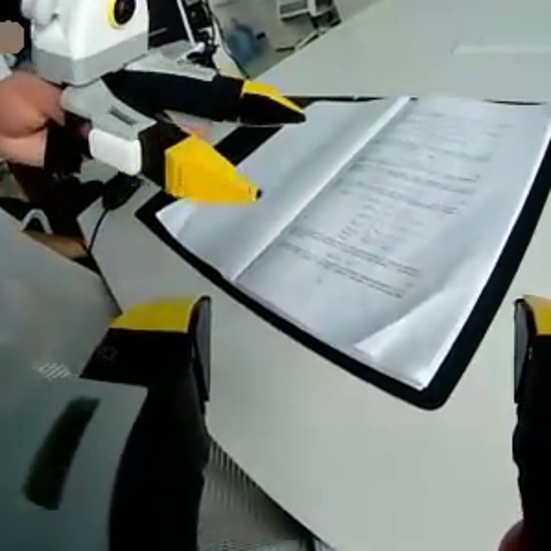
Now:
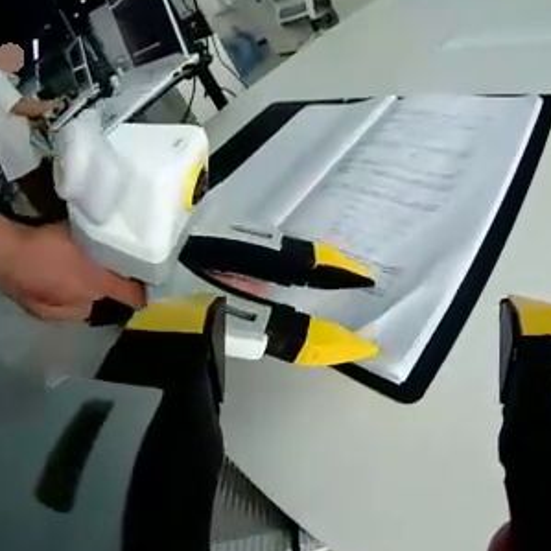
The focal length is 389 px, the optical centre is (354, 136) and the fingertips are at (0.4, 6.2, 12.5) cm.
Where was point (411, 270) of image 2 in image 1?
[431, 272]
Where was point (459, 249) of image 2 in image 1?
[480, 253]
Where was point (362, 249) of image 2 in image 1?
[378, 249]
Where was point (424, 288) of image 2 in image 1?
[446, 291]
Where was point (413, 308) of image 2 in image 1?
[435, 312]
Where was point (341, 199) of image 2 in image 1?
[356, 198]
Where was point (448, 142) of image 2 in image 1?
[465, 146]
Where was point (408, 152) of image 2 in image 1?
[425, 153]
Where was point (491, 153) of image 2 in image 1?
[509, 160]
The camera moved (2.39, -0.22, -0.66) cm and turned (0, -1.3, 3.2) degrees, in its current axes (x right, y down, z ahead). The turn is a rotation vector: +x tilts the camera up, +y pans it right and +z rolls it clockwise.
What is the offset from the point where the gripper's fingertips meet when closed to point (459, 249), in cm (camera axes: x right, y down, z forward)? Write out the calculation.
In image 1: (480, 253)
Lens distortion: too large to triangulate
Depth by eye ≈ 24.9 cm
Right of the camera ≈ 7.1 cm
Down from the camera ≈ 7.7 cm
From the fingertips = (right, down, depth) - fingertips = (7.1, 7.7, 24.9) - (0.4, 6.2, 12.5) = (6.7, 1.5, 12.4) cm
Is that point where the fingertips would close? no
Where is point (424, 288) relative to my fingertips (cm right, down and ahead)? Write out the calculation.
In image 1: (446, 291)
Lens distortion: too large to triangulate
Depth by eye ≈ 23.1 cm
Right of the camera ≈ 4.5 cm
Down from the camera ≈ 9.7 cm
From the fingertips = (right, down, depth) - fingertips = (4.5, 9.7, 23.1) - (0.4, 6.2, 12.5) = (4.1, 3.5, 10.6) cm
Is that point where the fingertips would close? no
